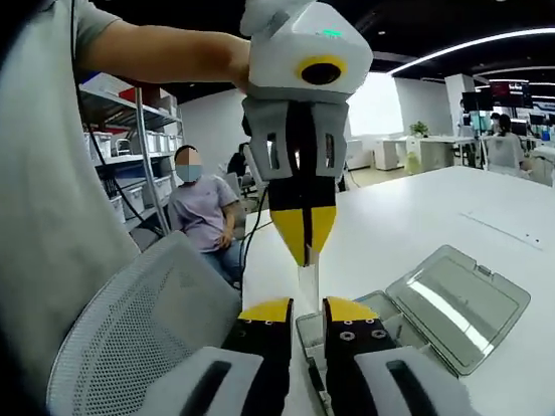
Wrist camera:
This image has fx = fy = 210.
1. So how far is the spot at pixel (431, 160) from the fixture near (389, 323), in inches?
Somewhere around 157 in.
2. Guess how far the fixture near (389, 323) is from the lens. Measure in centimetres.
Roughly 18 cm from the viewpoint.
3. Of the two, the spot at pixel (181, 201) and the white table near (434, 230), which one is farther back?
I think the spot at pixel (181, 201).
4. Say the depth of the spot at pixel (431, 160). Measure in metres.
It's about 3.01 m away.
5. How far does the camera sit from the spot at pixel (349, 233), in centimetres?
About 51 cm from the camera.
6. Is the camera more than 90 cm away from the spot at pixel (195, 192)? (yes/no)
Yes
